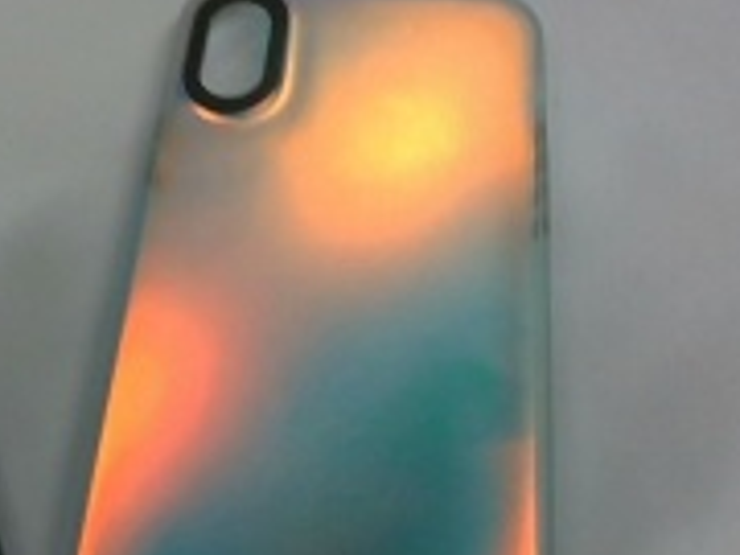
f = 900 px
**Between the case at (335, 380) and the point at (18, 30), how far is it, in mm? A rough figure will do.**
105 mm.

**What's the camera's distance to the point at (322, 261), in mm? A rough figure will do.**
165 mm.

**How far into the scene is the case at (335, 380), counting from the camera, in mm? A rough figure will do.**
158 mm.

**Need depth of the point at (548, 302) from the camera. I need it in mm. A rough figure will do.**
171 mm.

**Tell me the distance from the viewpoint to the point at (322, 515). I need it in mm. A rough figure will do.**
150 mm.

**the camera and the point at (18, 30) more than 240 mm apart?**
Nope.

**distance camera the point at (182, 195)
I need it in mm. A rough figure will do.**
169 mm.

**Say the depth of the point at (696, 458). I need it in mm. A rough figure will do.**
164 mm.

